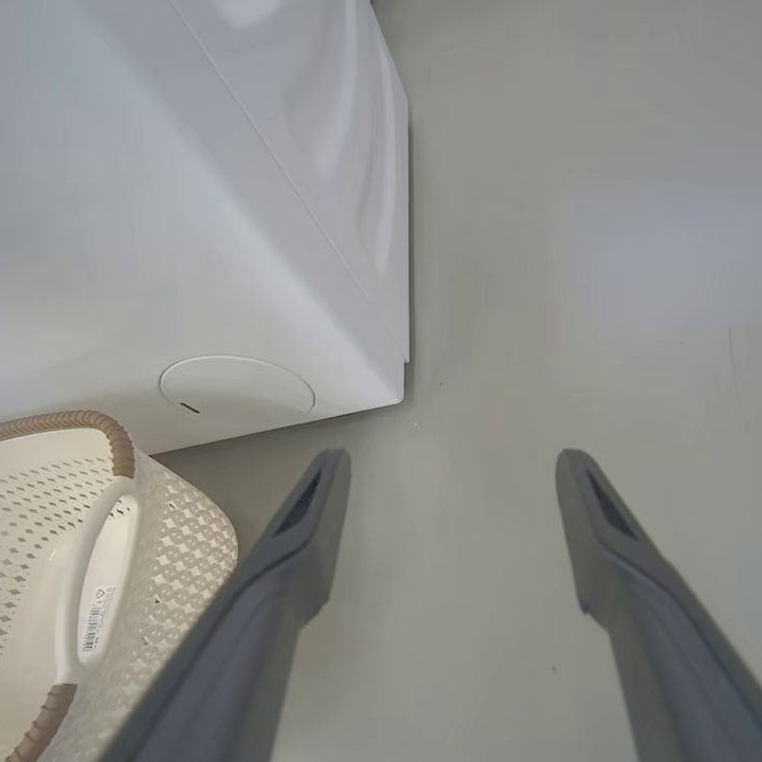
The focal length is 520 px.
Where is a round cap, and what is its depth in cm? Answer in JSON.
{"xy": [237, 386], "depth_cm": 36.7}
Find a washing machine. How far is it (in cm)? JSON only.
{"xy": [76, 212], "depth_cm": 23.0}
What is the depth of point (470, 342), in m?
0.43
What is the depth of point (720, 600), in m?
0.29
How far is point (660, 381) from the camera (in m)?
0.36
